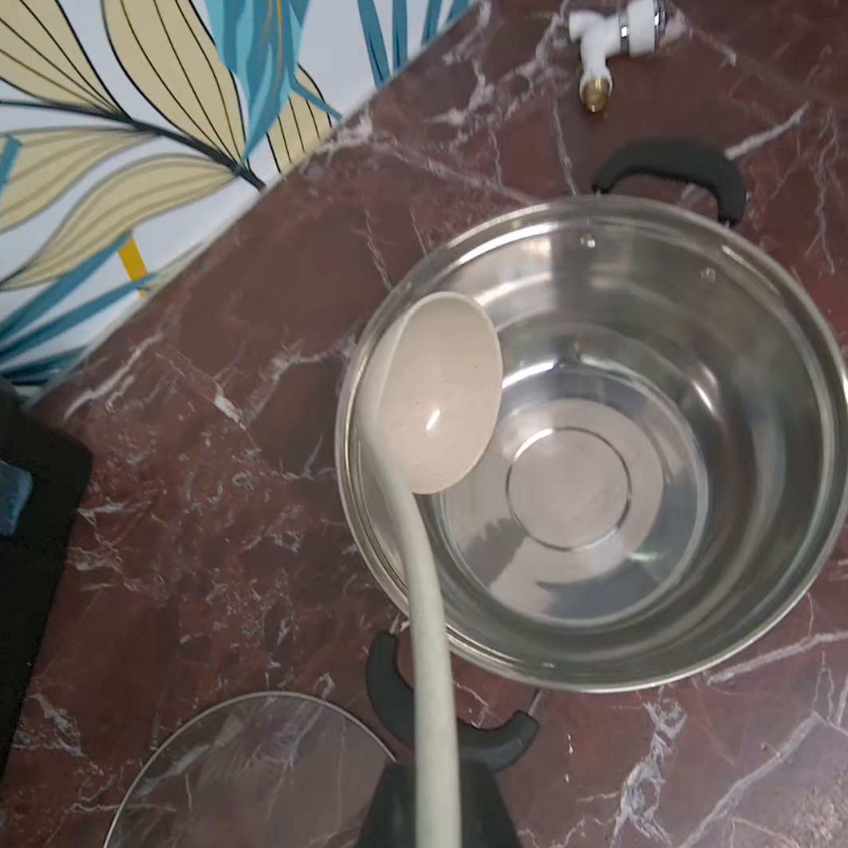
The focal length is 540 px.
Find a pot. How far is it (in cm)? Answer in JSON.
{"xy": [640, 523], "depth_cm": 37.2}
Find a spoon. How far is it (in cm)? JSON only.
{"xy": [427, 406], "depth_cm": 25.7}
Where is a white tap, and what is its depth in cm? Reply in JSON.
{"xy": [630, 31], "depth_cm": 48.1}
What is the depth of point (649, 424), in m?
0.390
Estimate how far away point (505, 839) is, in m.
0.074
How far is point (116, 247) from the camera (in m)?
0.523
